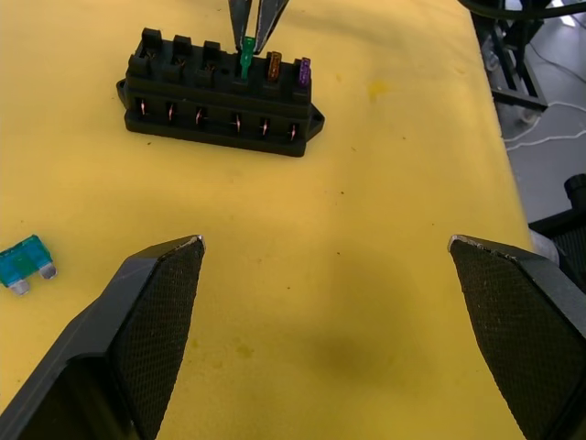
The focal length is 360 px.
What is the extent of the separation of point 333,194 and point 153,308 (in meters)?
0.131

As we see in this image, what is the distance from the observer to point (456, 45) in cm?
29.9

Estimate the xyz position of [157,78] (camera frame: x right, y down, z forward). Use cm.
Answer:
(-6.2, -6.6, 16.8)

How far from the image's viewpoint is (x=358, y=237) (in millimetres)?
176

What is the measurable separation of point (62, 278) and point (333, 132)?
0.153 metres

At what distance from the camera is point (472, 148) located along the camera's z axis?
0.770 ft

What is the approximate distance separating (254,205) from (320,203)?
0.112 ft

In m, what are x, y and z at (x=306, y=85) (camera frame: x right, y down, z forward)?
(0.008, -0.066, 0.179)

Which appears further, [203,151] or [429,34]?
[429,34]

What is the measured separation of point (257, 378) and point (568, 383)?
9.7 centimetres

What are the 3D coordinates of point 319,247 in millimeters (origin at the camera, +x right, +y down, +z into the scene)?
(13, 13, 168)

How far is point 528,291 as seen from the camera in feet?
0.230

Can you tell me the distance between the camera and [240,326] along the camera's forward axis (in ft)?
0.461

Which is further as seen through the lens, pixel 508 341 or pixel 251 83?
pixel 251 83

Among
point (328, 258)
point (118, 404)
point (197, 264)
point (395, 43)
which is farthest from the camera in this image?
point (395, 43)

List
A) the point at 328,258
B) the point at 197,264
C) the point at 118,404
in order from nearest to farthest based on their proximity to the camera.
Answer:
the point at 118,404 < the point at 197,264 < the point at 328,258

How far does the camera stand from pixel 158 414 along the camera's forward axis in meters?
0.071

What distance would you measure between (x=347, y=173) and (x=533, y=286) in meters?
0.134

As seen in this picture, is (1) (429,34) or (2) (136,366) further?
(1) (429,34)

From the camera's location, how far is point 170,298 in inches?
3.07

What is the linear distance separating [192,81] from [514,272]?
0.154 meters

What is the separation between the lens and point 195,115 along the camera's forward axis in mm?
178

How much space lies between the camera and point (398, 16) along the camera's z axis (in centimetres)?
30.2
